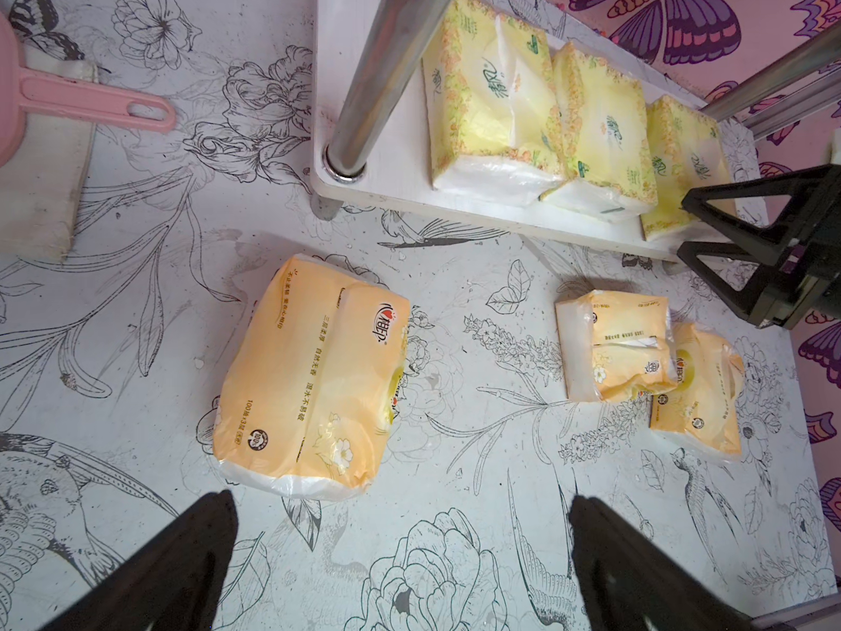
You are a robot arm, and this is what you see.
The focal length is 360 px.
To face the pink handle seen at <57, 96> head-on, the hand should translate 21.9 centimeters left and 10.1 centimeters up.
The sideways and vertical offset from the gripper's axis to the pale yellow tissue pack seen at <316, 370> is 5.5 centimeters left and 4.4 centimeters down.
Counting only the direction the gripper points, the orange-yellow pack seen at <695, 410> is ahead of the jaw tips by 23.0 centimeters.
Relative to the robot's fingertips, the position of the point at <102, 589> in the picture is lower.
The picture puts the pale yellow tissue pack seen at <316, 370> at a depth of 22.4 centimeters.
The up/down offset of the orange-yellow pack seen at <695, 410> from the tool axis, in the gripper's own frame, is 16.8 centimeters down.
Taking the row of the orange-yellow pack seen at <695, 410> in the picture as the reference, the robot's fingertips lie below it.
